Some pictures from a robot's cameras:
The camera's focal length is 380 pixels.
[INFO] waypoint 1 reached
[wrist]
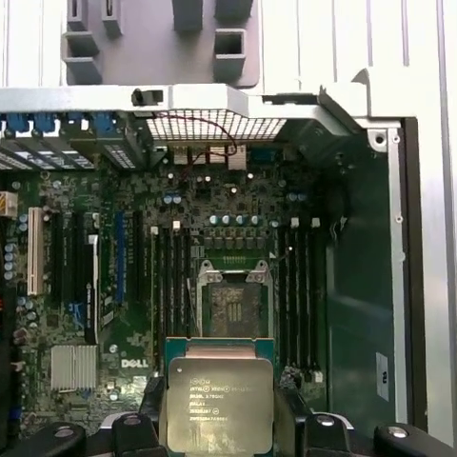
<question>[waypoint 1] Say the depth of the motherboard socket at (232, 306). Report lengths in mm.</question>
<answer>374</answer>
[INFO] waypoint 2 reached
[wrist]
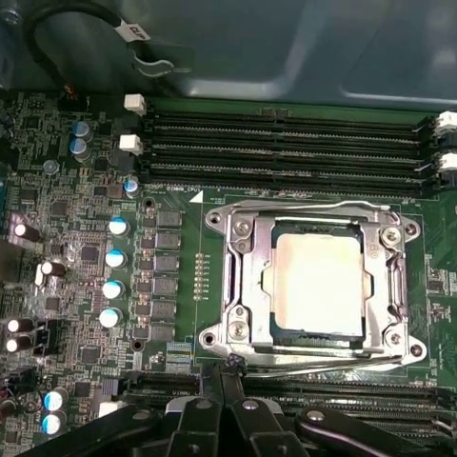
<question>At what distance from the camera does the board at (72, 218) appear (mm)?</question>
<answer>182</answer>
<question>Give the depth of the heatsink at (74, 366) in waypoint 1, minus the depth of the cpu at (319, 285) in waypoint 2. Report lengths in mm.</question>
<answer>196</answer>
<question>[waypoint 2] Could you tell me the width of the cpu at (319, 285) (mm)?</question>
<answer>44</answer>
